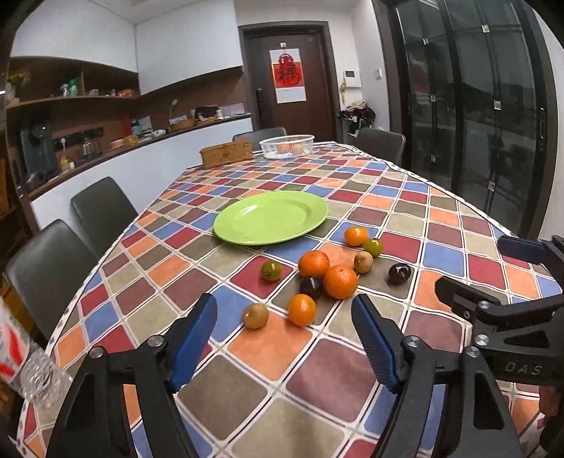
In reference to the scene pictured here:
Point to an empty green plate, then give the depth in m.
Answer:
[271, 217], 0.443 m

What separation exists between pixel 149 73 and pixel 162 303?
2247 millimetres

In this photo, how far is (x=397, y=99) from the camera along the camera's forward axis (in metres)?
1.57

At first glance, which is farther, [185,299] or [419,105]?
[419,105]

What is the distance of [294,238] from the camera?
37.1 centimetres

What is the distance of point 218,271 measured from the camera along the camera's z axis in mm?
319

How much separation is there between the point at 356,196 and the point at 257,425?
474 mm

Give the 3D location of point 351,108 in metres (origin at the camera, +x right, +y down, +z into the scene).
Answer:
(0.703, -1.241, 2.008)

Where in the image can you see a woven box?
(227, 153)

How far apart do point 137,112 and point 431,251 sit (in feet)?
8.85

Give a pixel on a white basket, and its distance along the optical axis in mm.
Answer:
(287, 146), 938 mm

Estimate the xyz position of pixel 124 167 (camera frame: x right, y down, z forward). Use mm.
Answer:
(-1048, -419, 1200)

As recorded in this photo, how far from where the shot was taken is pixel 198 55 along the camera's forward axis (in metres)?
1.49

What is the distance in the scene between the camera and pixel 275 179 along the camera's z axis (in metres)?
0.69

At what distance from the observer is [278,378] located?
0.555 feet

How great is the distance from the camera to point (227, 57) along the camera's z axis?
1.55m

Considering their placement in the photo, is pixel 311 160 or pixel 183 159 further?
pixel 183 159

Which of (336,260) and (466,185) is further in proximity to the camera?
(466,185)

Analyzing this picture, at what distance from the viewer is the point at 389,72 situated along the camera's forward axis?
1.46m

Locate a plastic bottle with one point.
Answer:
(26, 366)

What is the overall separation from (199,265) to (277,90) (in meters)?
2.42
